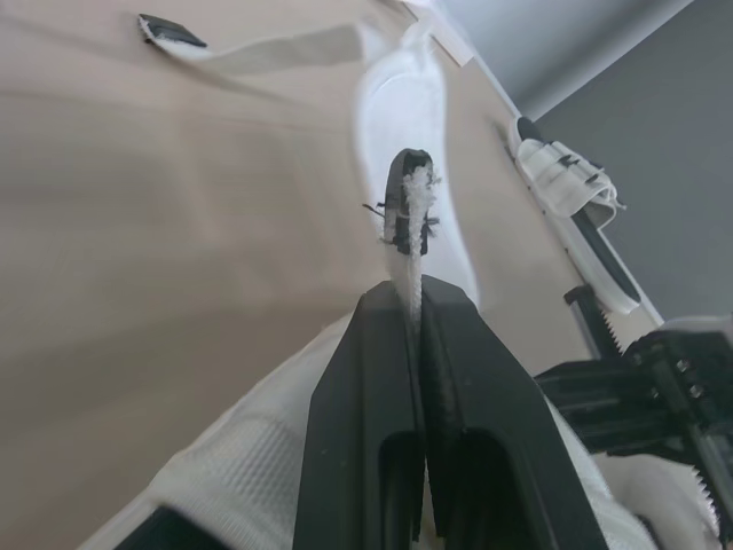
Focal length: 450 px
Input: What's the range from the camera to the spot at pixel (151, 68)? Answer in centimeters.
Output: The depth of the spot at pixel (151, 68) is 17.2 centimeters.
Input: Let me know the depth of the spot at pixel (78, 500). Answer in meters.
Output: The camera sees the spot at pixel (78, 500) at a depth of 0.087 meters.
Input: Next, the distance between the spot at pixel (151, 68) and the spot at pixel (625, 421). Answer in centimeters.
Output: The distance of the spot at pixel (151, 68) from the spot at pixel (625, 421) is about 22.5 centimeters.
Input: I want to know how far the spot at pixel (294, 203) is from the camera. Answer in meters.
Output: From the lens, the spot at pixel (294, 203) is about 0.192 meters away.
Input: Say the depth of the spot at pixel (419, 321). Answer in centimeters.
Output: From the lens, the spot at pixel (419, 321) is about 7.6 centimeters away.
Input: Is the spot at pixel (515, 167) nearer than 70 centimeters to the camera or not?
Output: yep
